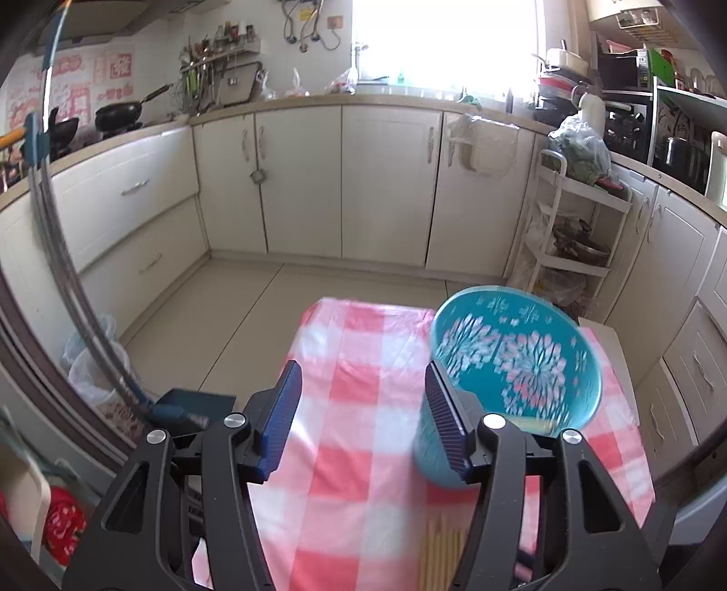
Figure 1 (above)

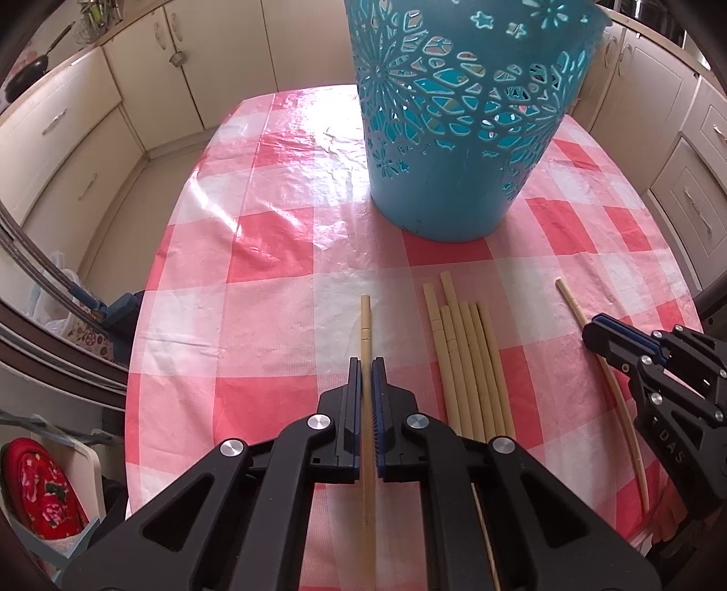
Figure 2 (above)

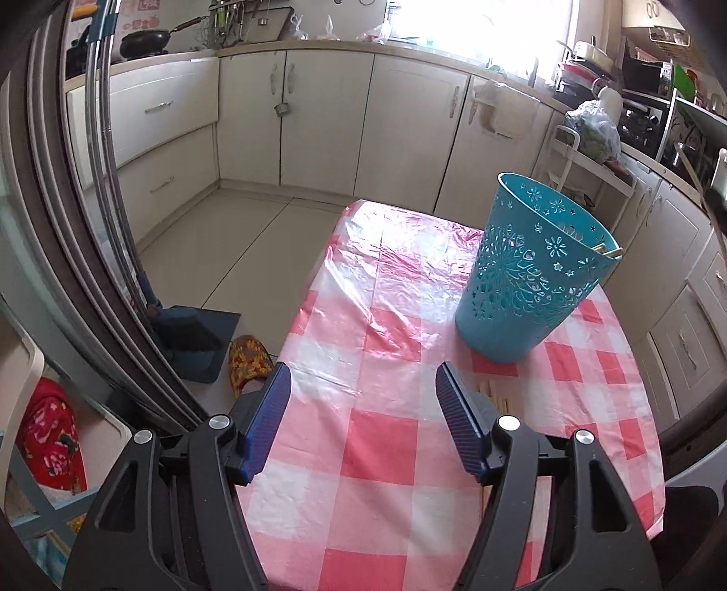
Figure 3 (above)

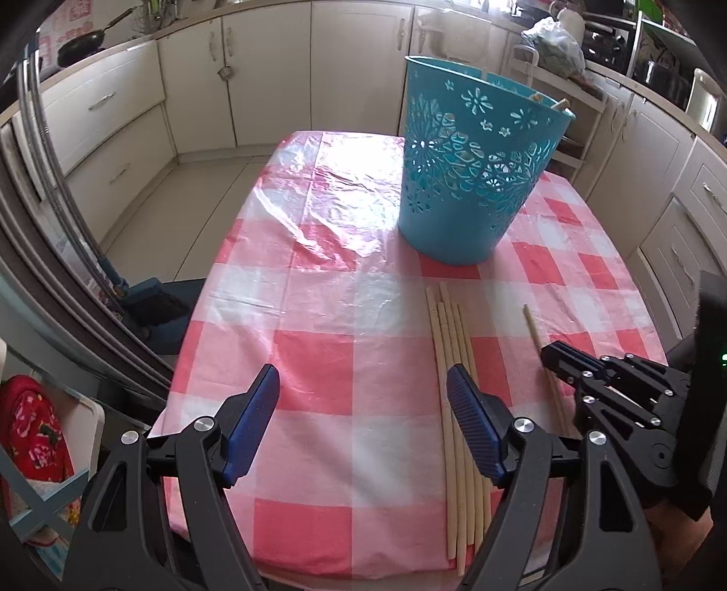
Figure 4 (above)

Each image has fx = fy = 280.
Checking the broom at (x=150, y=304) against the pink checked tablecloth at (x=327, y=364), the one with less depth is the pink checked tablecloth.
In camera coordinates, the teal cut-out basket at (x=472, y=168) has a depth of 6.1 in.
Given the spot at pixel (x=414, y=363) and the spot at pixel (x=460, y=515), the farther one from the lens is the spot at pixel (x=414, y=363).
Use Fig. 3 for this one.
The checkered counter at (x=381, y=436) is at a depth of 7.6 in.
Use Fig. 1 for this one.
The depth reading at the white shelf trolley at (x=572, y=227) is 33.2 in.
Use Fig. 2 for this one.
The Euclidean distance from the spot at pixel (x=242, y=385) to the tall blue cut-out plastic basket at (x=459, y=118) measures 6.1 in.
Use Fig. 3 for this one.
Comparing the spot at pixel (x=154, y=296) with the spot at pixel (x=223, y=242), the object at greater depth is the spot at pixel (x=223, y=242).
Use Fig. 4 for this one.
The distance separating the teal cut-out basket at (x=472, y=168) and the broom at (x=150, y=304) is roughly 23.2 in.
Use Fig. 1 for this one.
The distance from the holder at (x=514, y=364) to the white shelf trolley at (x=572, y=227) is 38.9 in.
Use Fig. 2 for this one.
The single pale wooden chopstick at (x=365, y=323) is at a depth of 5.5 in.
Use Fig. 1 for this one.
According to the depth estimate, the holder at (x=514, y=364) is 8.7 in from the camera.
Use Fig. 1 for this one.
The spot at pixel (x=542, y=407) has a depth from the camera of 7.3 in.
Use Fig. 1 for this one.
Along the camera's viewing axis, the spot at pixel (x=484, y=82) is 42.7 in out.
